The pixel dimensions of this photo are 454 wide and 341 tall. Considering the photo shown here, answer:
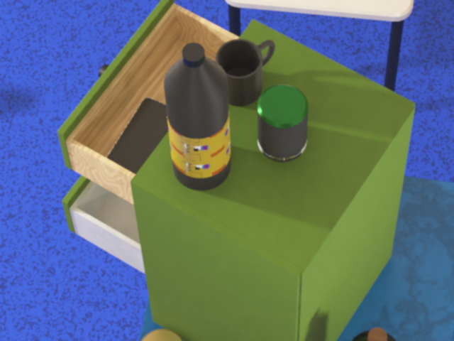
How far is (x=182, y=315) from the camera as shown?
2683mm

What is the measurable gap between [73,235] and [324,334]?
1.287m

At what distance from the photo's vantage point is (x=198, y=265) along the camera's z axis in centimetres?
245.0

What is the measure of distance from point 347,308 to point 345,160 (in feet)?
1.477

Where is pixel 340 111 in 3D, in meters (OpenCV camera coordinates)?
(0.173, -0.091, 2.387)

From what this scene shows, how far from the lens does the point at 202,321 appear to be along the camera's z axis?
2648 mm

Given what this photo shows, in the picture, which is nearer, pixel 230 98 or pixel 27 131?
pixel 230 98

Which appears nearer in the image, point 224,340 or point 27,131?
point 224,340

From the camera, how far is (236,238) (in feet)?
7.502

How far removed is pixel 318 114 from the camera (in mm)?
2385

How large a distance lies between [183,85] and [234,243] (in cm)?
29.9

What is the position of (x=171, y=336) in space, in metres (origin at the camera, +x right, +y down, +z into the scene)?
(-0.098, 0.292, 2.749)

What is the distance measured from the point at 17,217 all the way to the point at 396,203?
56.45 inches

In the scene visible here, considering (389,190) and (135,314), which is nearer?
(389,190)

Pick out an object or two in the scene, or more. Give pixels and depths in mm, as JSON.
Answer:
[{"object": "bottle", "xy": [198, 119], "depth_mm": 2144}, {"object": "mug", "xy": [244, 69], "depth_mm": 2422}]

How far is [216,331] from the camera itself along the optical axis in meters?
2.646

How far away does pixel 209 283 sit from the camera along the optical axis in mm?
2483

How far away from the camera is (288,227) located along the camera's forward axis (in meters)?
2.294
